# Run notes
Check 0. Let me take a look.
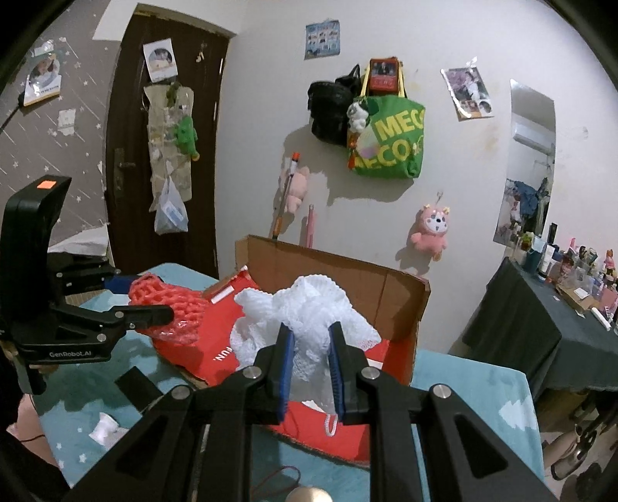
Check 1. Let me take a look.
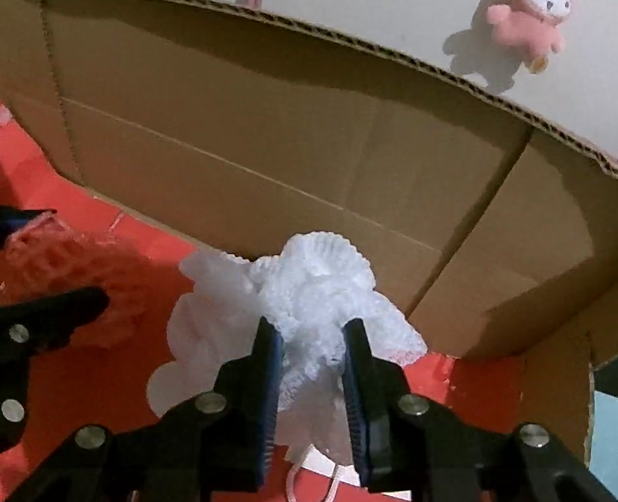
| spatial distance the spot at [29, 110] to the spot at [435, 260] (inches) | 9.5 |
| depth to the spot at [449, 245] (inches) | 5.9 |
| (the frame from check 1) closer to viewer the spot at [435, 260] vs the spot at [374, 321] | spot at [374, 321] |
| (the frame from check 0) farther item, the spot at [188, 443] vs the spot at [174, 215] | spot at [174, 215] |
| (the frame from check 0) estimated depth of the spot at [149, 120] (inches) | 33.9 |
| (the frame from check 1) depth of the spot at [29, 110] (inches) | 7.4 |
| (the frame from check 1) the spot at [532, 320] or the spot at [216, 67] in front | spot at [216, 67] |
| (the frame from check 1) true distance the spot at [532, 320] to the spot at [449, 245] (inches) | 2.3 |
